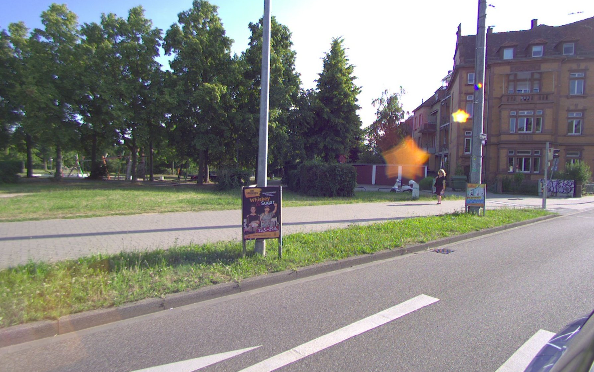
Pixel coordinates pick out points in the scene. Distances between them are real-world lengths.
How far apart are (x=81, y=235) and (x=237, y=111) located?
18.3 meters

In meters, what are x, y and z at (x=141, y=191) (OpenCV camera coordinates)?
(-8.07, 0.29, 16.99)

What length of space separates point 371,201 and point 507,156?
2425cm

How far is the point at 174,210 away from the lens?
1014cm

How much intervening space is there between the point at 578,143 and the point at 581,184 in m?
7.42

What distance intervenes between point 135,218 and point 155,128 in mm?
17192

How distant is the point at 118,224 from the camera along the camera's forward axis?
7.65 meters

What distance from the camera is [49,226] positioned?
7.01m

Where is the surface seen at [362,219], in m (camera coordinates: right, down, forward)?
(1.98, 0.98, 10.02)

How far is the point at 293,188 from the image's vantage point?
22.0 m

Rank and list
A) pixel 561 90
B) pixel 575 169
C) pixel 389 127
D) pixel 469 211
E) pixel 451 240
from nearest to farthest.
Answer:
pixel 451 240
pixel 469 211
pixel 575 169
pixel 561 90
pixel 389 127

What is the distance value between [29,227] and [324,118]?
21.1m

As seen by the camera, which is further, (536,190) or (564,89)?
(564,89)

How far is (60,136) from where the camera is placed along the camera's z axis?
2046 cm

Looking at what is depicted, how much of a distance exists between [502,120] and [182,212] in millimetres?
34477

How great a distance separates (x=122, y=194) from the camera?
14621 millimetres

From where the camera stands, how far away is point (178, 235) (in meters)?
6.81

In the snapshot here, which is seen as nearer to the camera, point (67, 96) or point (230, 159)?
point (67, 96)

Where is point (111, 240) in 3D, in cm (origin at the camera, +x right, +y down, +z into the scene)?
(-347, 97, 614)

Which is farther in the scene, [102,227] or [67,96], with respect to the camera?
[67,96]

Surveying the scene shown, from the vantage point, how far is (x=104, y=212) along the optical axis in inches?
359

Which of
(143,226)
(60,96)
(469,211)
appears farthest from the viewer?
(60,96)

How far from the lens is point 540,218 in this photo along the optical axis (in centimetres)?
1306
